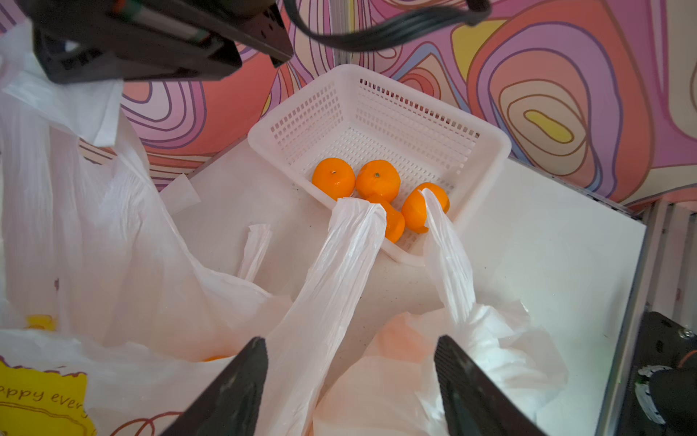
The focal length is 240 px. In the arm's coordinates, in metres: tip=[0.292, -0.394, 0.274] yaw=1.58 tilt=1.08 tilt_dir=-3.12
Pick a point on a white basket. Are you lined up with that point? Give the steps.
White basket: at (415, 120)
Where the gripper would land if it went straight down: (354, 383)
Gap right in the image ≈ 0.116 m
Gap up in the image ≈ 0.376 m
Image right, in the arm's axes = (cos(yaw), sin(yaw)) = (cos(1.58), sin(1.58)) = (-0.009, 1.000)
Image up, in the arm's axes = (-sin(yaw), cos(yaw)) = (-1.000, -0.009)
Move = gap right * image right + gap up * image up = 0.116 * (-0.009, 1.000) + 0.376 * (-1.000, -0.009) = (-0.377, 0.113) m
Goal = tip + move = (0.292, -0.394) + (-0.377, 0.113) = (-0.085, -0.281) m
Distance to move = sqrt((-0.377)^2 + 0.113^2) = 0.394 m
Lined up (within 0.02 m)? 0.394 >= 0.02, so no
